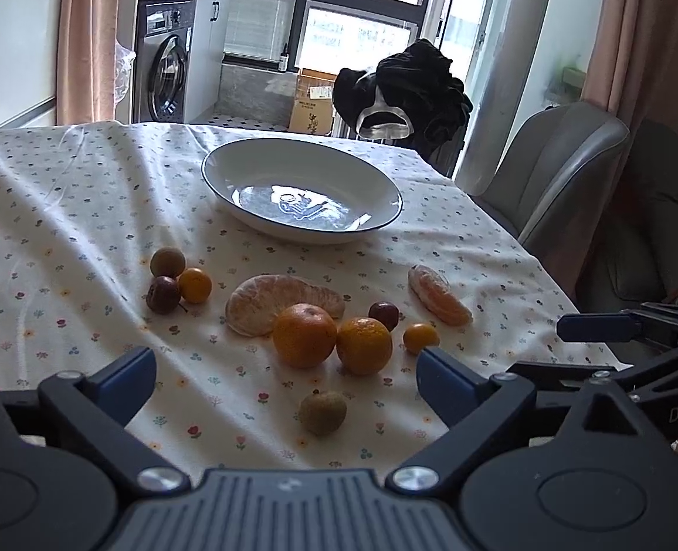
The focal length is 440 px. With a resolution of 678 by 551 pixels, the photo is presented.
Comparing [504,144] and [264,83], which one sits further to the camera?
[264,83]

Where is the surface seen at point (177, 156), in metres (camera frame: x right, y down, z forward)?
(-0.200, -0.148, 0.503)

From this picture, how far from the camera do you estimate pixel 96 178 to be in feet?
1.372

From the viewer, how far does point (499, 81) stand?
4.201 feet

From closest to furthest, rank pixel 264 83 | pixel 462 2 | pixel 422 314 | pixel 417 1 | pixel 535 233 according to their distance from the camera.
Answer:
1. pixel 422 314
2. pixel 535 233
3. pixel 462 2
4. pixel 417 1
5. pixel 264 83

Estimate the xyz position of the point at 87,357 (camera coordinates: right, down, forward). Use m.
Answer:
(-0.161, 0.056, 0.245)

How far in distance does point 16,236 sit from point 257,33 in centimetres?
284.1

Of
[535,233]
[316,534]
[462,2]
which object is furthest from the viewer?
[462,2]

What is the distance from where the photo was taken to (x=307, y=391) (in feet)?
0.904

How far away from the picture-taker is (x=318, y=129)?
256.6cm

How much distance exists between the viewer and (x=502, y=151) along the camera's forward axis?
1.383 meters

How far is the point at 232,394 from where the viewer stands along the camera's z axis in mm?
258

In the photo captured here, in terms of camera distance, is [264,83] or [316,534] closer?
[316,534]

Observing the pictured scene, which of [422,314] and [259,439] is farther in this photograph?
[422,314]

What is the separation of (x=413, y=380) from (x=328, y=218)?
8.22 inches

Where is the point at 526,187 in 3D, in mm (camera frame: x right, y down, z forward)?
(604, -268, 1279)

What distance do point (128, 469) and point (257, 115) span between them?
3087mm

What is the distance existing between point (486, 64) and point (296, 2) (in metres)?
1.651

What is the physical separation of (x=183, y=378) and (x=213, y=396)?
2.2 cm

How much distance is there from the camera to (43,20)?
825 millimetres

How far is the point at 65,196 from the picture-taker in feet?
1.231

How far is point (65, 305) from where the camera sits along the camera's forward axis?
0.272 m

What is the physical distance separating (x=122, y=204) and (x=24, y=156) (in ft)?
0.610
